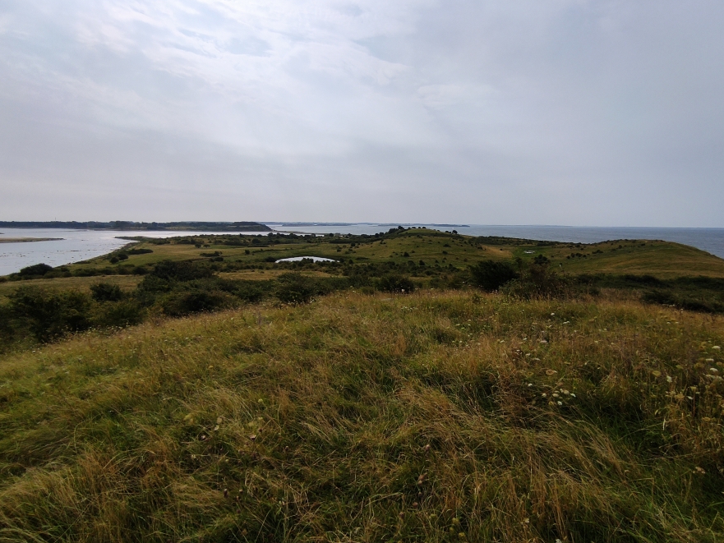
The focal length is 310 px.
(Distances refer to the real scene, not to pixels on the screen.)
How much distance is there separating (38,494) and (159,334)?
209 inches

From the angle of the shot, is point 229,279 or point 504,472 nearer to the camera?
point 504,472

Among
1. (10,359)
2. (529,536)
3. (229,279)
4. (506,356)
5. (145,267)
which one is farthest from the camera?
(145,267)

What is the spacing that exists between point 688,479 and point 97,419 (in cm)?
575

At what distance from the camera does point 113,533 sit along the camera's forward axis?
218 cm

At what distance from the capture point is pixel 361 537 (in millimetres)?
2052

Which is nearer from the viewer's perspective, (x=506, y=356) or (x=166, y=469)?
(x=166, y=469)

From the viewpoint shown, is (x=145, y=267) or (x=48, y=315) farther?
(x=145, y=267)

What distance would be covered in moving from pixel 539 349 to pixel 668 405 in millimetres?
1478

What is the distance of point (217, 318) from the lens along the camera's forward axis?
8968 millimetres

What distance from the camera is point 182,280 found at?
43.5m

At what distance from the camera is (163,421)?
346 centimetres

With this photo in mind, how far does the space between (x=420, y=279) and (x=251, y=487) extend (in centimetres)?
3248

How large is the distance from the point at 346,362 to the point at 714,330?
6.69 m

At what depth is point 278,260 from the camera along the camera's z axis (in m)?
76.2

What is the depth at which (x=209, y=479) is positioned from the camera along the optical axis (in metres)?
2.61

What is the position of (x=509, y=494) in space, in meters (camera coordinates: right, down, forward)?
(1.02, 1.56, 2.19)

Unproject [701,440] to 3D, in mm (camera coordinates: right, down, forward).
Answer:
(2783, 1392, 2567)

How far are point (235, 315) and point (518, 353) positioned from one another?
722 centimetres

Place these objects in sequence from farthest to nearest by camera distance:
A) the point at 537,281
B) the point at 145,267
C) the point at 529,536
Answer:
the point at 145,267 > the point at 537,281 > the point at 529,536

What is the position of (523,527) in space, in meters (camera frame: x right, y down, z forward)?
(1.02, 1.61, 1.99)

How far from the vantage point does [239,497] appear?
2.43 metres

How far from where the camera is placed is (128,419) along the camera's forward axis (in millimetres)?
3571
